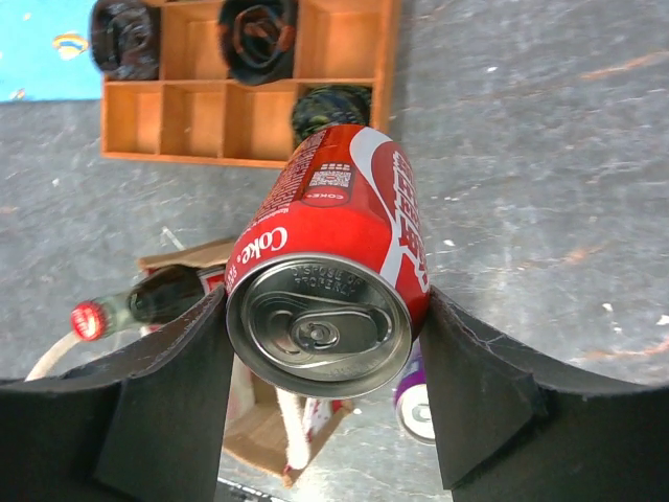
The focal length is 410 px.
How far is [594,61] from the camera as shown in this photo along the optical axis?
0.372 meters

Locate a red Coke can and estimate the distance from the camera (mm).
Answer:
(335,271), 104 mm

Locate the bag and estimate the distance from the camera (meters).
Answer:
[261,418], 0.440 meters

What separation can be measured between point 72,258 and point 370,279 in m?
0.633

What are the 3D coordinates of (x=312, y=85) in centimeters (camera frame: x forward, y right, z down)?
(41.4, -2.3, -17.0)

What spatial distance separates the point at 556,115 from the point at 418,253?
349 mm

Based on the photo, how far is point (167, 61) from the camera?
46.2 cm

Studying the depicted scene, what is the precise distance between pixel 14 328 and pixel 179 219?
1.246ft

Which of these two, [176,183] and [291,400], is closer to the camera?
[291,400]

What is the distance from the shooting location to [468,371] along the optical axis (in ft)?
0.305

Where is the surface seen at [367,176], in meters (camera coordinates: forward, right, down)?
(0.136, 0.011, -0.025)

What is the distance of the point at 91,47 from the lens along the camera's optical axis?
1.520 ft

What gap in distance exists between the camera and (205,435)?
0.103 metres

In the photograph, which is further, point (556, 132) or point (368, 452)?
point (368, 452)

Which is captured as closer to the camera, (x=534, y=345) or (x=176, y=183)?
(x=534, y=345)

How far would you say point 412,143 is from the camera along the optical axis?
0.431m

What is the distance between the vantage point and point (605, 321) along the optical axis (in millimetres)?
392

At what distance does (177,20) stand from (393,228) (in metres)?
0.480

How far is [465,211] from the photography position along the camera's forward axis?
16.58 inches
